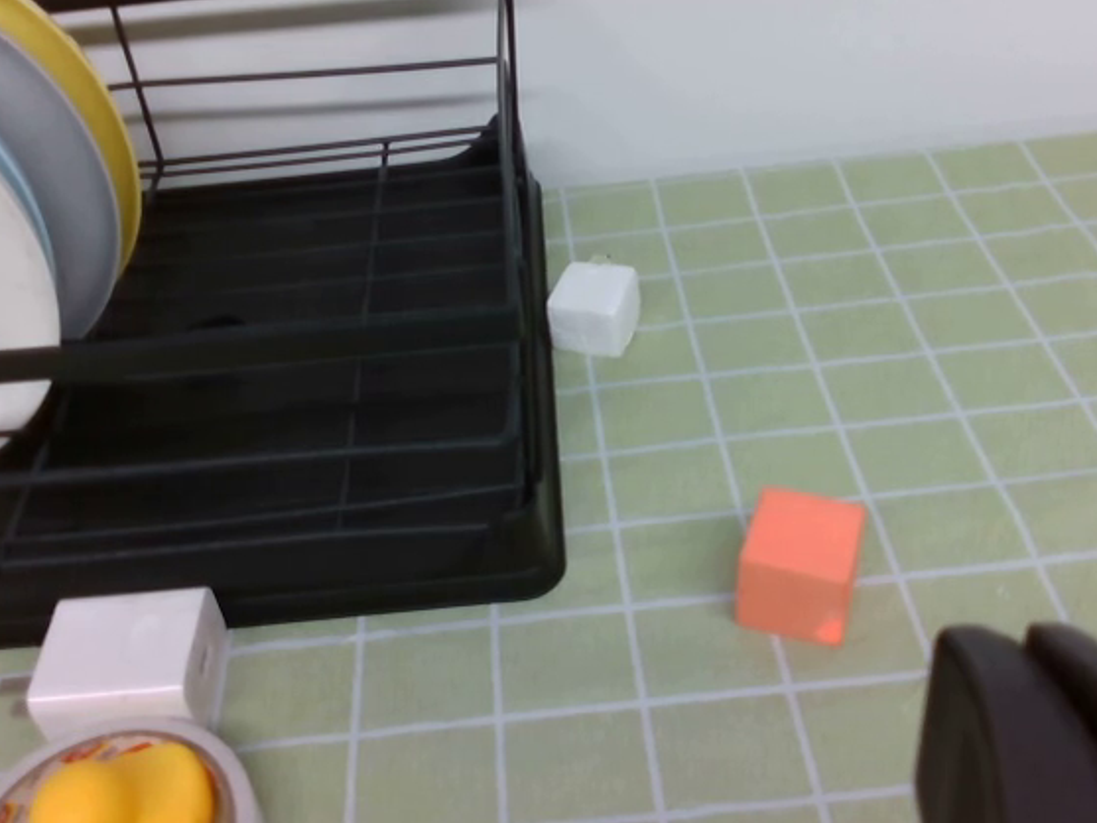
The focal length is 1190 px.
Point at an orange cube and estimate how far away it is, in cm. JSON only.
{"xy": [798, 566], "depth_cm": 41.3}
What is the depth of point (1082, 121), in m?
0.69
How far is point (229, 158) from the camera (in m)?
0.68
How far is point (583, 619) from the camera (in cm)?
44.9
